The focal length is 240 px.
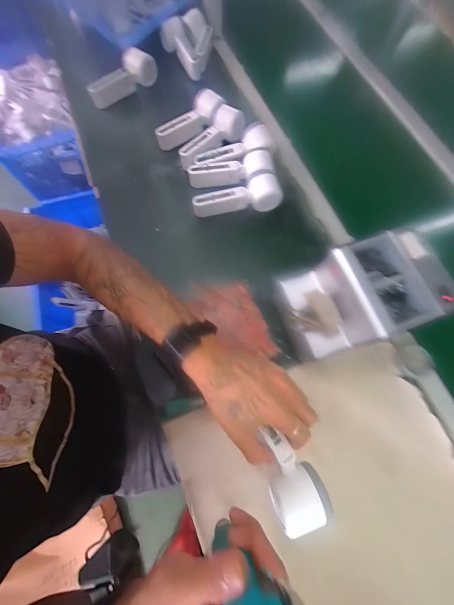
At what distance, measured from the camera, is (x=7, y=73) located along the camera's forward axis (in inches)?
34.96

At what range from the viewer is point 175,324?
0.913 ft

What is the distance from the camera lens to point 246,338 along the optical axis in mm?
376

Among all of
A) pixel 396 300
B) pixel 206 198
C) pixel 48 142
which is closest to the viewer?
pixel 396 300

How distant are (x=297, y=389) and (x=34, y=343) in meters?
0.294

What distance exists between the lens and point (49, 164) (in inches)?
36.37

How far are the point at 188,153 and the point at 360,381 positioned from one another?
0.527 meters

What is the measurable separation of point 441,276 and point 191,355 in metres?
0.314

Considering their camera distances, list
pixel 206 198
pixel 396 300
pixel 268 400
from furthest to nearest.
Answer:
pixel 206 198
pixel 396 300
pixel 268 400

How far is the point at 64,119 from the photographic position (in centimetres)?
91.2

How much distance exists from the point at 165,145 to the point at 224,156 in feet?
0.442

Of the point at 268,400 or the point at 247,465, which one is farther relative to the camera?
the point at 247,465

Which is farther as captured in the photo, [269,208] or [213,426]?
[269,208]

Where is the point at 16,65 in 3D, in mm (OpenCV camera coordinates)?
(-768, -866, 871)

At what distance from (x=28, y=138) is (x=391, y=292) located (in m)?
1.250

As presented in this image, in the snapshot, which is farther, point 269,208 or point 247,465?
point 269,208

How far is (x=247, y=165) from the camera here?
472 mm

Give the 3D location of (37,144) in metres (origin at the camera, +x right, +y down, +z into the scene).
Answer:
(-0.693, -0.579, 0.871)

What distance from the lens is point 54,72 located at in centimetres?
85.0

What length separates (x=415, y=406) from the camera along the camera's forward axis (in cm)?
38.7

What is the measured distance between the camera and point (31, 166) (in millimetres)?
919

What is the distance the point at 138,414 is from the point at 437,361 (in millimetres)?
670

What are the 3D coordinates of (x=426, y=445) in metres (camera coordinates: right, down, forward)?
(0.320, 0.228, 0.382)
